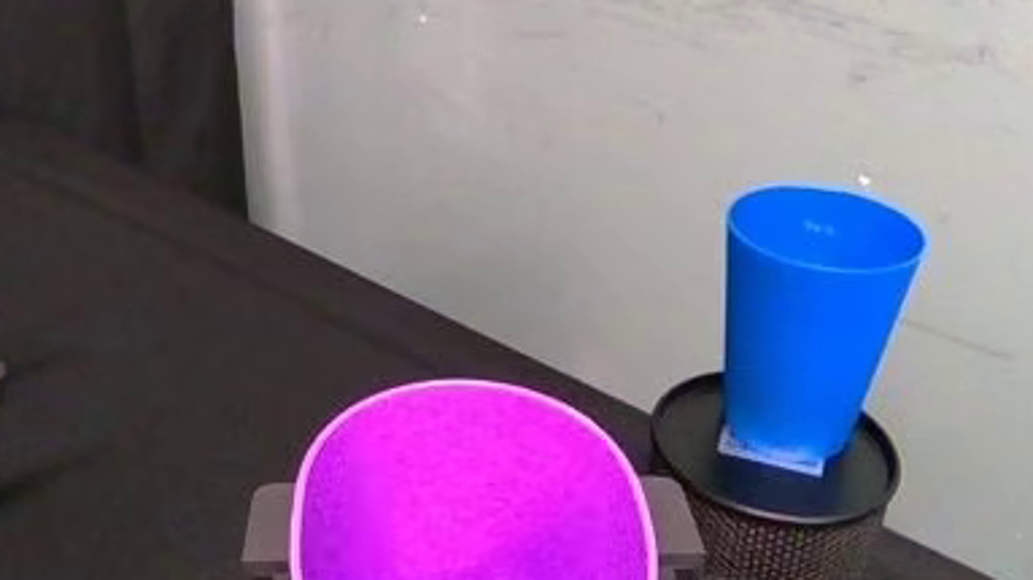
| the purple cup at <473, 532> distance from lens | 6.8 in |
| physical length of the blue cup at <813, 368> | 3.7 in |
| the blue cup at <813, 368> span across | 2.0 in |
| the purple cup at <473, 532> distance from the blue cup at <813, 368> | 8.5 in |
